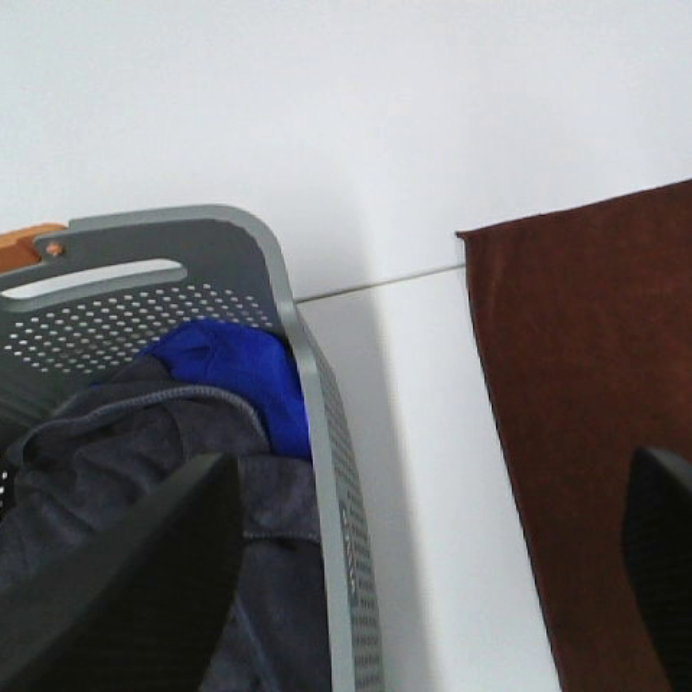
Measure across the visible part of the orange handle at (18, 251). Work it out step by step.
Real size ≈ 2.0 cm
Edge pixels: (13, 231), (22, 265)
Size in pixels = sqrt((22 - 13)^2 + (265 - 231)^2) = 35 px
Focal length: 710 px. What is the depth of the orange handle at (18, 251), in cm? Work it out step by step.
Depth = focal length * real size / size in pixels = 710 * 2.0 / 35 = 40.6 cm
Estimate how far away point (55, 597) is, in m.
0.075
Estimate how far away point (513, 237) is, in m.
0.576
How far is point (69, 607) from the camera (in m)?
0.073
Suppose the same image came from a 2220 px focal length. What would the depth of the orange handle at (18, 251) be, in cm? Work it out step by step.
Depth = focal length * real size / size in pixels = 2220 * 2.0 / 35 = 126.9 cm
